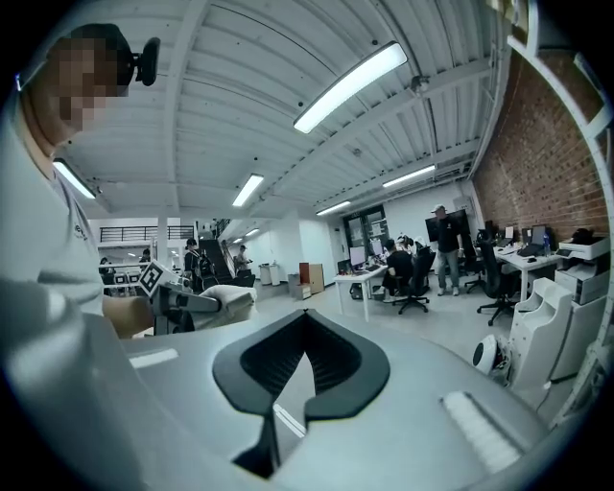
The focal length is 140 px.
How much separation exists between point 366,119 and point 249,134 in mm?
1541

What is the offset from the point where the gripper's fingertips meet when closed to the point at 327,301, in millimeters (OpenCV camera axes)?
(489, 1504, 3272)

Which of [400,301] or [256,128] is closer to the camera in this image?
[256,128]

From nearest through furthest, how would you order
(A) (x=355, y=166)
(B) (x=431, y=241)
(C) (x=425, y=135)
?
(C) (x=425, y=135) < (A) (x=355, y=166) < (B) (x=431, y=241)

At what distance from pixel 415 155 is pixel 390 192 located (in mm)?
1770

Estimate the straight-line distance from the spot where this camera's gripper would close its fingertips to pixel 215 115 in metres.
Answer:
2.11

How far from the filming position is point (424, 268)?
5.932 feet

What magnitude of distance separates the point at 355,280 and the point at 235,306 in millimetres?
2108

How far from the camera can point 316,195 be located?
13.503 feet

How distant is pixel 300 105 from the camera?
4.313 feet

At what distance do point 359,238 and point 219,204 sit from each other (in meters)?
4.73

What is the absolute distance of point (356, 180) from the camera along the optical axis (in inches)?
137.44

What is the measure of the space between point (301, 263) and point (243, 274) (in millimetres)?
1869

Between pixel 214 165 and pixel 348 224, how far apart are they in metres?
4.78

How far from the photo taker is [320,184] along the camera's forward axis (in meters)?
3.49

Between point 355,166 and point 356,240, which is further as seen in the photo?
point 356,240

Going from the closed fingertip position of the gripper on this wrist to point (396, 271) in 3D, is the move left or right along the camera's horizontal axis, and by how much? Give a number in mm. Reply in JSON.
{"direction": "right", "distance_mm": 1501}

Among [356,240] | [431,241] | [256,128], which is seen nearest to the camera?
[256,128]

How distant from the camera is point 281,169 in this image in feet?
8.50

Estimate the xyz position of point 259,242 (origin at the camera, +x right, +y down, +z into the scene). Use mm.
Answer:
(-2079, 163, 6042)

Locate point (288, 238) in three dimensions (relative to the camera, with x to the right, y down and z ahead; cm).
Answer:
(-66.0, -0.2, 482.3)

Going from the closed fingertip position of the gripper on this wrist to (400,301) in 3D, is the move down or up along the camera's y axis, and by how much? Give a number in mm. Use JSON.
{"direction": "down", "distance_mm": 1142}

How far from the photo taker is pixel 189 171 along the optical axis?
196.9 centimetres

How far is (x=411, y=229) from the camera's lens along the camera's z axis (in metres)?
4.07

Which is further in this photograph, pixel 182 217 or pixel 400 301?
pixel 182 217

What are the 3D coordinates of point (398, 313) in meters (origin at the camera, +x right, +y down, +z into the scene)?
(1.490, 1.233, 2.007)

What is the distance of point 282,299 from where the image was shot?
3.99 m
